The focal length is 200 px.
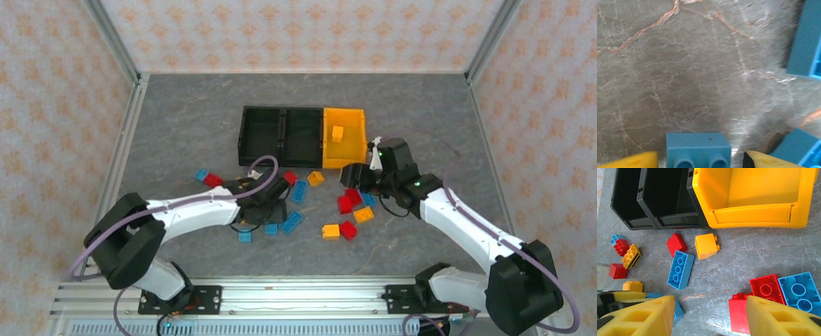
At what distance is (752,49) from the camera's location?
112mm

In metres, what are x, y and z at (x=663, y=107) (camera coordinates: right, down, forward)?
(-0.025, 0.013, 0.103)

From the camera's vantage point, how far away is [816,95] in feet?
0.411

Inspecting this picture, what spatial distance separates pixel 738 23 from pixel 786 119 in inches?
2.53

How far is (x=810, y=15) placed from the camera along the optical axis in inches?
4.09

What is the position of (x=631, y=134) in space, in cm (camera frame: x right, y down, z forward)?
(-4.1, 2.7, 10.1)

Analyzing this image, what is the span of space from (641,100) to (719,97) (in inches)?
1.67

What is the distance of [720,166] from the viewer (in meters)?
0.093

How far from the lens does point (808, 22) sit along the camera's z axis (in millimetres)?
104

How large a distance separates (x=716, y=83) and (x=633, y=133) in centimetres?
5.3

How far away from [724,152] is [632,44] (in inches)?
2.74

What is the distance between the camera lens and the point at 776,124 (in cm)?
12.1

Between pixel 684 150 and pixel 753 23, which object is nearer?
pixel 684 150

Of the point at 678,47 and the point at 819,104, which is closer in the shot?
the point at 678,47

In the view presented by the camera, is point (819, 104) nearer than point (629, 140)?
No

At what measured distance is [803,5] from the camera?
115 mm

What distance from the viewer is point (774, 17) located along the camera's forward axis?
112mm

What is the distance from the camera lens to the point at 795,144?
10.8 centimetres

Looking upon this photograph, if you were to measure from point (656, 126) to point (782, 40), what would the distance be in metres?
0.086

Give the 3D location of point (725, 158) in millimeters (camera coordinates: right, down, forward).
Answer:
(8, 36, 93)

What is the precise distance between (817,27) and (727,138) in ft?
0.242
